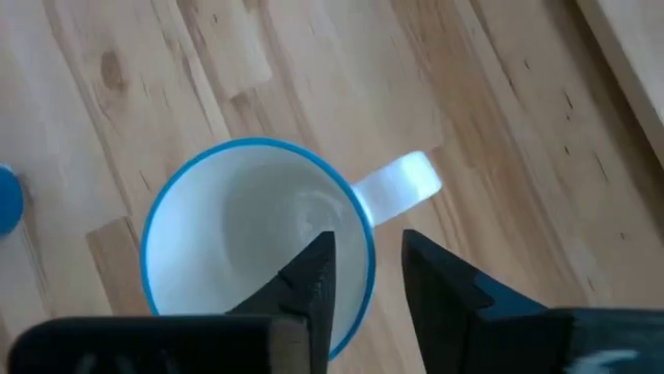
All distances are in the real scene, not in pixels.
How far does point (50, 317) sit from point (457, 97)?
0.329 metres

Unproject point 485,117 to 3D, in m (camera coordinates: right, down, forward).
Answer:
(0.090, -0.042, 0.205)

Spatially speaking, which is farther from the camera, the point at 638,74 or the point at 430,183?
the point at 638,74

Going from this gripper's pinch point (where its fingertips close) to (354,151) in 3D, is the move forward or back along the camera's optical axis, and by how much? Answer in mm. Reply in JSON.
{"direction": "forward", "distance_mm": 107}

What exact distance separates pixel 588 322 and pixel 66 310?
1.048 feet

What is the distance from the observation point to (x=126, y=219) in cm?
24.0

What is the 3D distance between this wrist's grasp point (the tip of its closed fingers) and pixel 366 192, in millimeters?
20

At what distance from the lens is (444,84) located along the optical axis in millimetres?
209

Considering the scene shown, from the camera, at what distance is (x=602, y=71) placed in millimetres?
195

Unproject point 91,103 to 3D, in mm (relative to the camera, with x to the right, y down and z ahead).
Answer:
(-182, -62, 246)

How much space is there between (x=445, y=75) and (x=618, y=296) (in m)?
0.164

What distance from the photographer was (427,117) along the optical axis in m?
0.210

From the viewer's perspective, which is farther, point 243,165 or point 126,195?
point 126,195

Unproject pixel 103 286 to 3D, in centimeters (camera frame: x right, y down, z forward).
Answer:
(-17.1, 7.2, 24.2)

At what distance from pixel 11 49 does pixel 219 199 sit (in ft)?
0.843

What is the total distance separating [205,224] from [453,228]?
0.469 ft

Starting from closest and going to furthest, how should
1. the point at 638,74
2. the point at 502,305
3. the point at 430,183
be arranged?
the point at 502,305 → the point at 430,183 → the point at 638,74

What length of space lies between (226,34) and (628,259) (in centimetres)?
28.7

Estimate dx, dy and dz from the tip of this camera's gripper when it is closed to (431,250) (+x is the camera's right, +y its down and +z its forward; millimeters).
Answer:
(14, -2, -21)

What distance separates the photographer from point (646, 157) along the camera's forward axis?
0.626ft

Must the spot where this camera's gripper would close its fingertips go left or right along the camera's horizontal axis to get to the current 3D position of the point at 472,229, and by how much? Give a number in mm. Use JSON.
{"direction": "right", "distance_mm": 71}

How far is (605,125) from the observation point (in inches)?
7.65

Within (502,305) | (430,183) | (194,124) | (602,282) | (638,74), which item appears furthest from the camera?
(194,124)

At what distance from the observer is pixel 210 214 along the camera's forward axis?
14.1 cm

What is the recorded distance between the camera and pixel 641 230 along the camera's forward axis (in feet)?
0.626

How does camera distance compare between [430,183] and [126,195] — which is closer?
[430,183]

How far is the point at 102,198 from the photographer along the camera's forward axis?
243 millimetres
